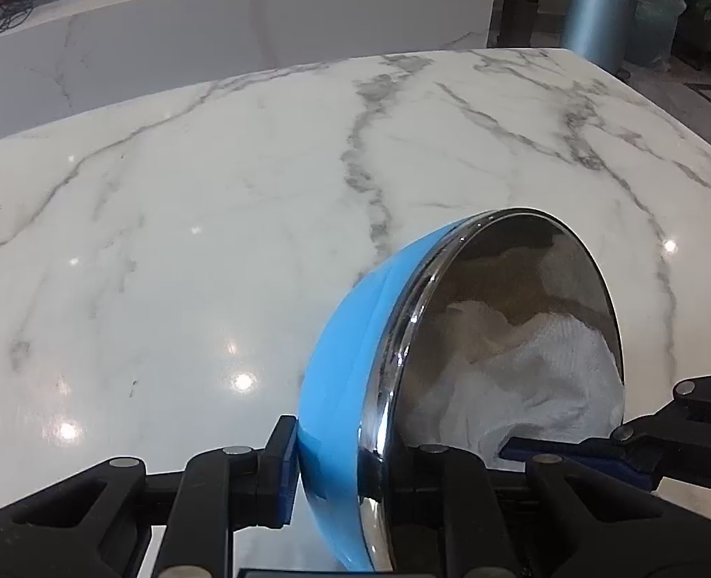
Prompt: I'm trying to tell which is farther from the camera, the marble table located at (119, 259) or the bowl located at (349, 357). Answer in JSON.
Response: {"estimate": "marble table"}

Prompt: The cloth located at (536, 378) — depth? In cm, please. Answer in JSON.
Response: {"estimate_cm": 16.3}

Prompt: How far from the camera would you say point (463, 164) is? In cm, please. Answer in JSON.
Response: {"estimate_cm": 37.1}

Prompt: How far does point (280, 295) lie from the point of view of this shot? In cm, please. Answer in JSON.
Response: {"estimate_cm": 27.0}

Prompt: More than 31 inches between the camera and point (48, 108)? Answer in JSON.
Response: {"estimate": true}

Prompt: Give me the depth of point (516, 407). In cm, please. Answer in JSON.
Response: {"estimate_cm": 16.0}

